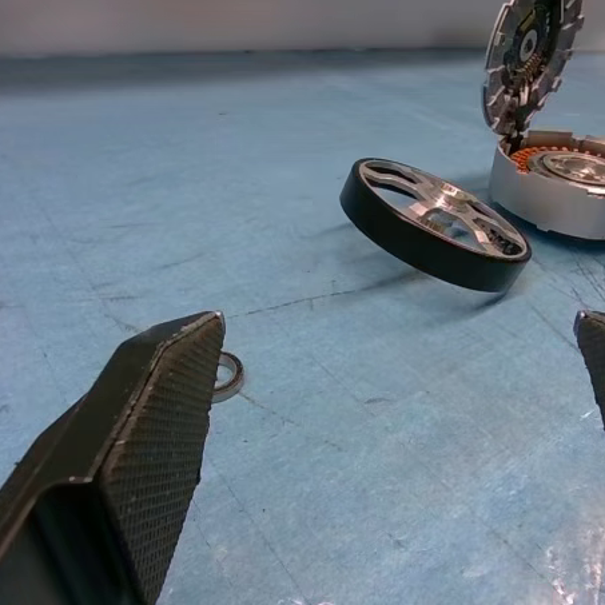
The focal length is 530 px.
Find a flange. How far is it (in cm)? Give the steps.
Location: (422, 218)
Opposite edges: (346, 182), (521, 269)
Size in the image = sqrt((521 - 346)**2 + (269 - 182)**2) = 195 px
Real size ~ 7.7 cm
Depth = focal length * real size / size in the image = 530 * 7.7 / 195 = 20.9 cm
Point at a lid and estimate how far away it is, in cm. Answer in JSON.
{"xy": [540, 20], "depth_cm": 26.2}
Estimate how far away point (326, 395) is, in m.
0.162
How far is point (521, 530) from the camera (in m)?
0.130
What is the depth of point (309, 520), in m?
0.127
